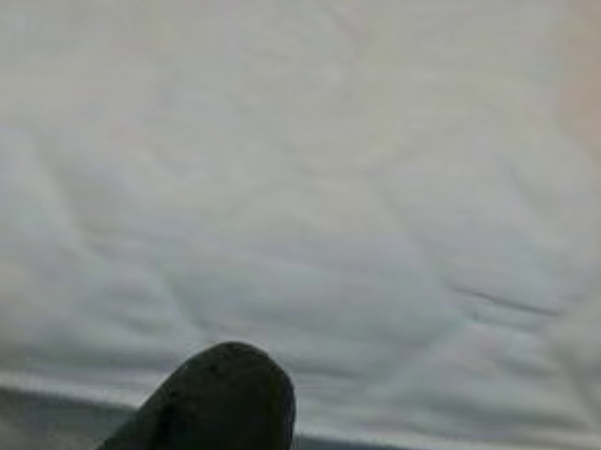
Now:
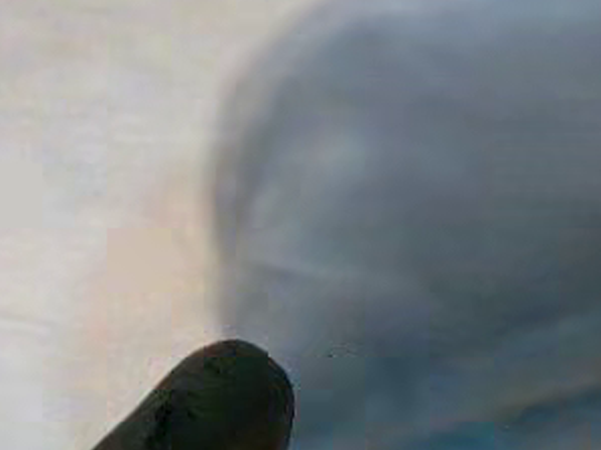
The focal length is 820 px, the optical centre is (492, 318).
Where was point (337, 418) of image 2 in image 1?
out of view
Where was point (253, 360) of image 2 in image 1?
on the gripper
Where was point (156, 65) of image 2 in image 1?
out of view
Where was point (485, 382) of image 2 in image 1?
out of view
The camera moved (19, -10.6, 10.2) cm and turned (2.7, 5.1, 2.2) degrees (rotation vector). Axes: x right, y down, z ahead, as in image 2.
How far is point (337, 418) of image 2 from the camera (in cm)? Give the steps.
Same point in image 1: out of view, so can't triangulate
Depth by eye ~ 23.1 cm
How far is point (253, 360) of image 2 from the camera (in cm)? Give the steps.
Same point in image 1: it moves with the camera, so can't triangulate
Depth by eye ~ 9.8 cm
